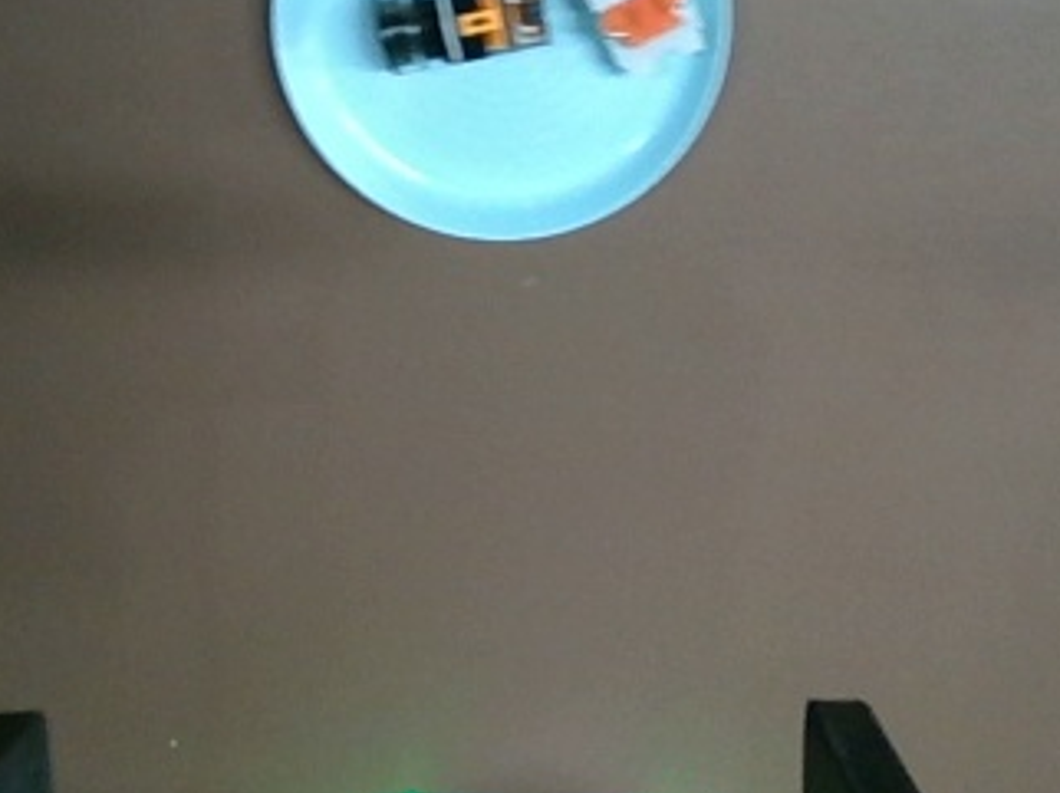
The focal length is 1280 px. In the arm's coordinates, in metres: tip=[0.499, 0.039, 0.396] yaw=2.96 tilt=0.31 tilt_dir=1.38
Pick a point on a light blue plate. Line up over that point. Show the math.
Light blue plate: pixel (544, 139)
Where the gripper would land: (490, 48)
Offset right in the image ≈ 0.022 m
Offset up in the image ≈ -0.047 m
Image right, in the arm's axes = (cos(yaw), sin(yaw)) = (cos(2.96), sin(2.96)) = (-0.984, 0.181)
Image up, in the arm's axes = (-sin(yaw), cos(yaw)) = (-0.181, -0.984)
Move = offset right × image right + offset up × image up = 0.022 × (-0.984, 0.181) + (-0.047) × (-0.181, -0.984) = (-0.013, 0.050) m
Target = tip + move = (0.499, 0.039) + (-0.013, 0.050) = (0.486, 0.089) m
Distance to move = √((-0.013)² + 0.050²) = 0.052 m
Lined up before moving (within 0.02 m)? 0.052 ≥ 0.02, so no
